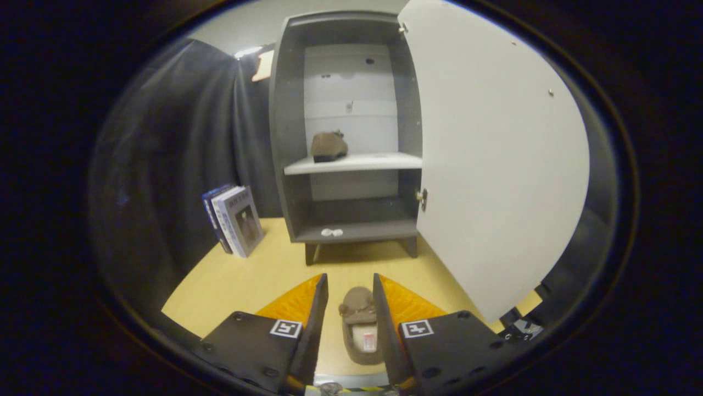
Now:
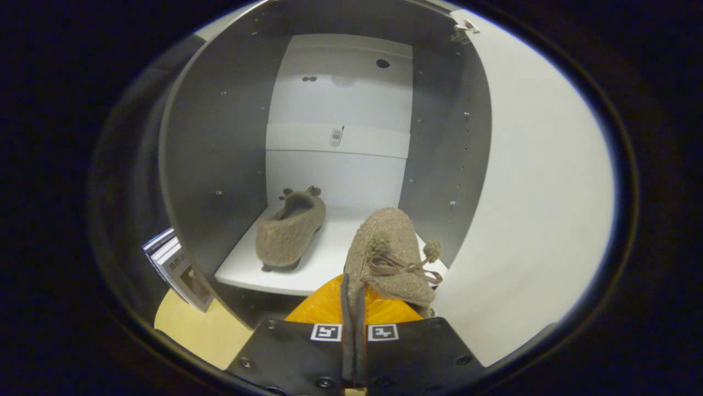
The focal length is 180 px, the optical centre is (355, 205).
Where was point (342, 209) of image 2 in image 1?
[359, 152]
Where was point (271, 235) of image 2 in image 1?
[321, 136]
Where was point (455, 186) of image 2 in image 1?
[417, 116]
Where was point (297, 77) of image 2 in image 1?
[318, 76]
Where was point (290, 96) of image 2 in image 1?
[316, 87]
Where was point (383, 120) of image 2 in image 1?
[377, 95]
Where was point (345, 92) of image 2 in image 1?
[349, 81]
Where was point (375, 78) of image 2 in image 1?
[367, 71]
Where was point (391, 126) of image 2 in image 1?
[383, 97]
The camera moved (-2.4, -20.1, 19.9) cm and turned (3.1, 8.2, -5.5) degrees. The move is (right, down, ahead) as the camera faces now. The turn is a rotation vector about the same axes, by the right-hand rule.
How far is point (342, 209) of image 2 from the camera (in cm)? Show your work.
Match in image 1: (359, 152)
Lens distortion: too large to triangulate
Depth by eye ≈ 44.9 cm
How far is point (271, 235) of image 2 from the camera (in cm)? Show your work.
Match in image 1: (321, 136)
Lens distortion: too large to triangulate
Depth by eye ≈ 18.4 cm
